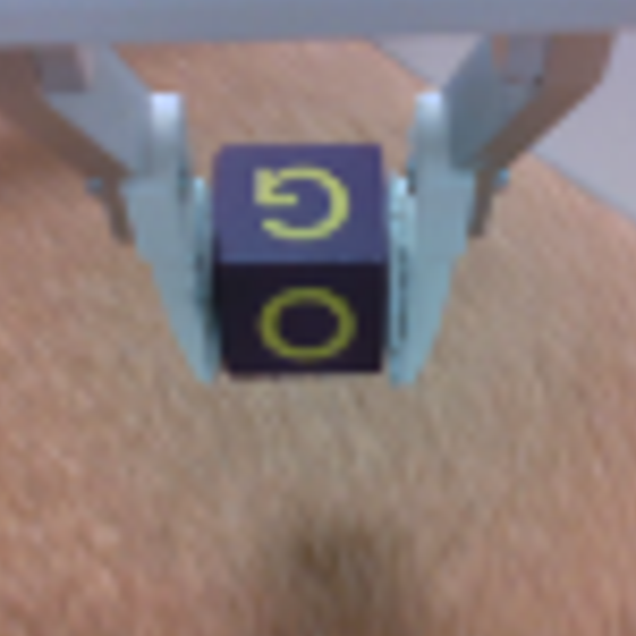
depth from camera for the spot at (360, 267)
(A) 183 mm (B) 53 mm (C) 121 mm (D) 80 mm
A
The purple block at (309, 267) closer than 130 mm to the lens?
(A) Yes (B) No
B
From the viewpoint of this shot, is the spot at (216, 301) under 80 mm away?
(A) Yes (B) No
B
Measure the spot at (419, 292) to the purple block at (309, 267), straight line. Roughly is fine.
24 mm
